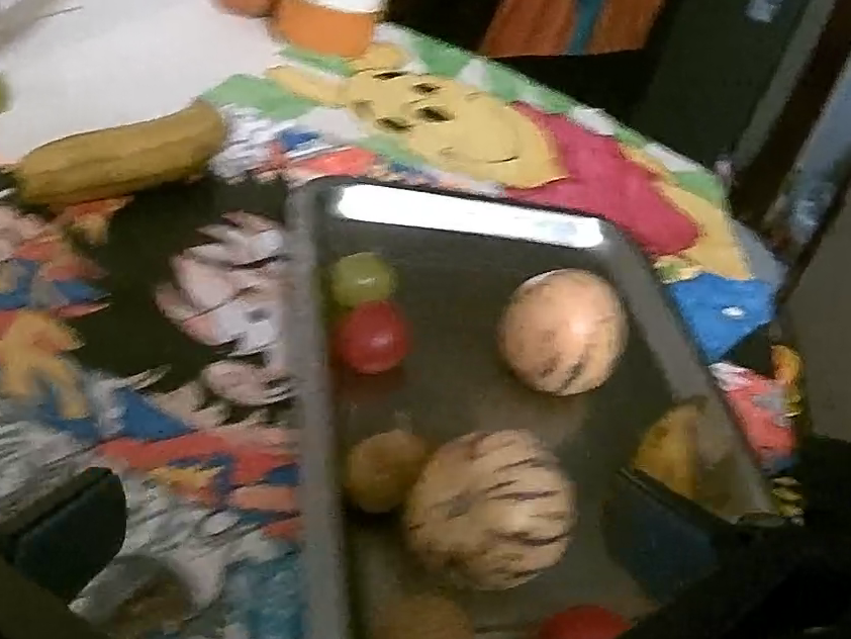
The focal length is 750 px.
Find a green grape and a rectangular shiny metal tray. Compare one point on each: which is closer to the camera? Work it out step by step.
Green grape: at (359, 280), depth ≈ 32.9 cm
Rectangular shiny metal tray: at (460, 253), depth ≈ 39.6 cm
Comparison: 32.9 < 39.6
Closer to the camera: green grape
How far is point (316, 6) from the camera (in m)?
0.541
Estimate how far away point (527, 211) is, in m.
0.421
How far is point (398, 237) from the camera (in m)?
0.394
